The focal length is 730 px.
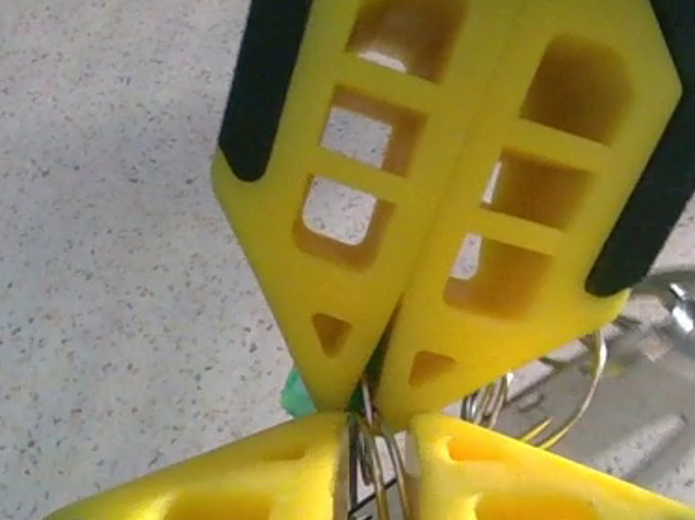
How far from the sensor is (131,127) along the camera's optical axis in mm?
417

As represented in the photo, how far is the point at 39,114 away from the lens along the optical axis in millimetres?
432

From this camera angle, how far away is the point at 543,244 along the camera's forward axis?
8.0 centimetres

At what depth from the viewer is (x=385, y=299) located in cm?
8.5

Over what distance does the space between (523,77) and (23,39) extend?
0.486m

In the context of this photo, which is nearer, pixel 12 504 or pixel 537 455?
pixel 537 455

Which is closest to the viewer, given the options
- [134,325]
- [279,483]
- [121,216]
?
[279,483]

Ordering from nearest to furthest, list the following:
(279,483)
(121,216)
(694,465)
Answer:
1. (279,483)
2. (694,465)
3. (121,216)

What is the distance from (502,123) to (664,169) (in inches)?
0.71

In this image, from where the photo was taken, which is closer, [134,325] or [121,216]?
[134,325]

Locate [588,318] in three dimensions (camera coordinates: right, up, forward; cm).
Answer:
(2.8, -0.7, 8.5)

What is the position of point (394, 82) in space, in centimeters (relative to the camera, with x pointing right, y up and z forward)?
(0.5, 1.8, 7.3)

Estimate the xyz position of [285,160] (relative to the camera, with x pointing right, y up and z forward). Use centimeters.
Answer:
(-0.7, 1.1, 7.8)

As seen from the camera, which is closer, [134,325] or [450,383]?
[450,383]

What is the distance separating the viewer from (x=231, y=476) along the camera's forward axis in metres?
0.076

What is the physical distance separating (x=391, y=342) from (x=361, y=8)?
0.129 feet

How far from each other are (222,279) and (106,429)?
8.3cm

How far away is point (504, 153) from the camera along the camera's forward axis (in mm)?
78

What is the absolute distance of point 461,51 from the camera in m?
0.071

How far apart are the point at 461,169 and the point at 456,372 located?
0.086 ft

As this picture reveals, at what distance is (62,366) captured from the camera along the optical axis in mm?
330

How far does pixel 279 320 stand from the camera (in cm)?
8.8

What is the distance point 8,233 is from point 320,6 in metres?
0.354
